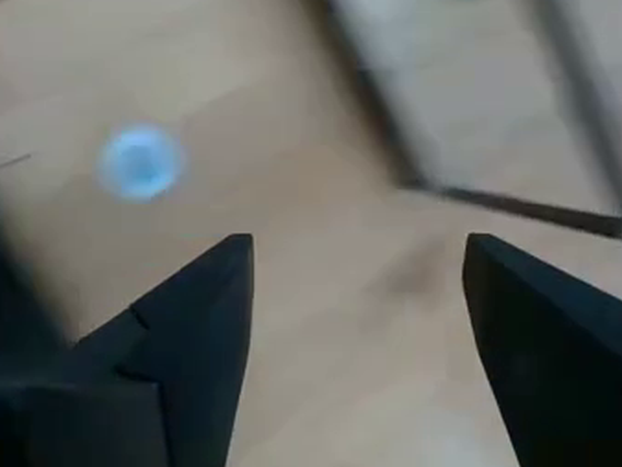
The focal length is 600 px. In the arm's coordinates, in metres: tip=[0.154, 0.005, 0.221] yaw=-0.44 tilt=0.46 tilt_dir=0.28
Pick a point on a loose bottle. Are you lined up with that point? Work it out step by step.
Loose bottle: at (138, 162)
Spot straight below the gripper: (176, 173)
Offset right in the picture ≈ -0.021 m
Offset up in the picture ≈ 0.007 m
Picture right, in the arm's axes = (cos(yaw), sin(yaw)) = (cos(-0.44), sin(-0.44)) = (0.905, -0.426)
Picture up, in the arm's axes = (-sin(yaw), cos(yaw)) = (0.426, 0.905)
Move = offset right × picture right + offset up × picture up = -0.021 × (0.905, -0.426) + 0.007 × (0.426, 0.905) = (-0.016, 0.015) m
Goal = tip + move = (0.154, 0.005) + (-0.016, 0.015) = (0.138, 0.020) m
Distance to move = √((-0.016)² + 0.015²) = 0.022 m
Lined up (within 0.02 m)? 0.022 ≥ 0.02, so no
